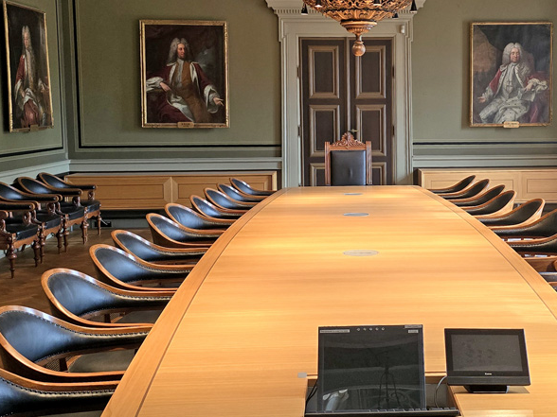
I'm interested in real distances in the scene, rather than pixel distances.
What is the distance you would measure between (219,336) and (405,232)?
184 cm

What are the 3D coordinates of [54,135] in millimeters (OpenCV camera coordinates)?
(-2502, -834, 8595)

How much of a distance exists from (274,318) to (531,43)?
23.9 ft

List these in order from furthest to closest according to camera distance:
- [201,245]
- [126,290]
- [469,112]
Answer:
[469,112]
[201,245]
[126,290]

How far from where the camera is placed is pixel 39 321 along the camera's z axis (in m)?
2.42

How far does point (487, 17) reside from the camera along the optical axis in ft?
27.8

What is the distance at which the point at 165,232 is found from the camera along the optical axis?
14.0 ft

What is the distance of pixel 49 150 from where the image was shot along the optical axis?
8454 millimetres

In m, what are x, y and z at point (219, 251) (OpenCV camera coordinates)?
(-0.26, 0.19, 3.38)

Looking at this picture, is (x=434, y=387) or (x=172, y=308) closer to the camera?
(x=434, y=387)

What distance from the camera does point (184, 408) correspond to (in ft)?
5.35

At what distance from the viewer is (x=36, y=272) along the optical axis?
6571 millimetres

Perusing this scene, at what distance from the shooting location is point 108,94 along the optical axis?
8890 mm

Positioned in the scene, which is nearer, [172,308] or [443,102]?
[172,308]

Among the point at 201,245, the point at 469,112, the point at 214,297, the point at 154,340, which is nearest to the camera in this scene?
the point at 154,340

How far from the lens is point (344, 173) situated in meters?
6.72

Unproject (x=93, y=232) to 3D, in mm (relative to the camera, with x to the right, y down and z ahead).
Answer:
(-2081, 261, 8658)

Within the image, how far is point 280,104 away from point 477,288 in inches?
255

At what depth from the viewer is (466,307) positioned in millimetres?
2277

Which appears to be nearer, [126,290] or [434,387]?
[434,387]

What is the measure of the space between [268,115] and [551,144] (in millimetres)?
3497

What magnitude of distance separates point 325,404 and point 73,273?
163cm

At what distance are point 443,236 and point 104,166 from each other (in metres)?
6.14
